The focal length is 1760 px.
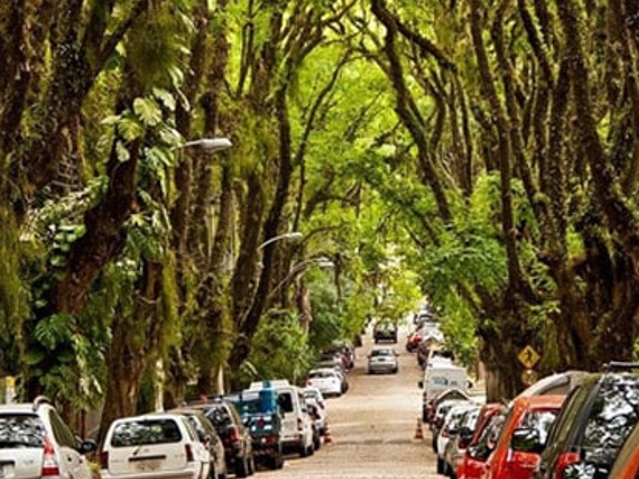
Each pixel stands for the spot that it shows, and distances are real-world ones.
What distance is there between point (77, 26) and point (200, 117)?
49.4ft

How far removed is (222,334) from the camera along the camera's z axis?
42.9 m

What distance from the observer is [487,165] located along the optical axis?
3814 cm

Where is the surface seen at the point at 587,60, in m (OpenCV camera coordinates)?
(3.41, -2.27, 22.35)

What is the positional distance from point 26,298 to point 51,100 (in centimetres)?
277

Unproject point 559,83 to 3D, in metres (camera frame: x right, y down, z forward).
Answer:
(3.54, -2.29, 25.86)

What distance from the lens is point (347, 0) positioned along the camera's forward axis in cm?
3945

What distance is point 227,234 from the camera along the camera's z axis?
1676 inches

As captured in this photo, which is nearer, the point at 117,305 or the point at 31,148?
the point at 31,148

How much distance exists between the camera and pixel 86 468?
2149 cm

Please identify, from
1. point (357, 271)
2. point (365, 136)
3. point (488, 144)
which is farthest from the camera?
point (357, 271)

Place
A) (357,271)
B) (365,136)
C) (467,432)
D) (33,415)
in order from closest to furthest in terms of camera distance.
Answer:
(33,415) → (467,432) → (365,136) → (357,271)

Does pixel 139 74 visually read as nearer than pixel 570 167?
Yes

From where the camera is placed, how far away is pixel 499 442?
55.5 feet

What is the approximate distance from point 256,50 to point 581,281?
48.1 feet

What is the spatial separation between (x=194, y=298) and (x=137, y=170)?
16.2 m

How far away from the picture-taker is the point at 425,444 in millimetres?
53803

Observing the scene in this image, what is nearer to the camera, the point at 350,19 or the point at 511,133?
the point at 511,133

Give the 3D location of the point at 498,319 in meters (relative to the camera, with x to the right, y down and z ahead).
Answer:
(3.73, 1.67, 36.73)

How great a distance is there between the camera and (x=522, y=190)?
3420cm

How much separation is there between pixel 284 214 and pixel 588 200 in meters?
29.6

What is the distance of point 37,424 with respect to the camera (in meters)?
19.4

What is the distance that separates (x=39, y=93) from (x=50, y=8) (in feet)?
7.57
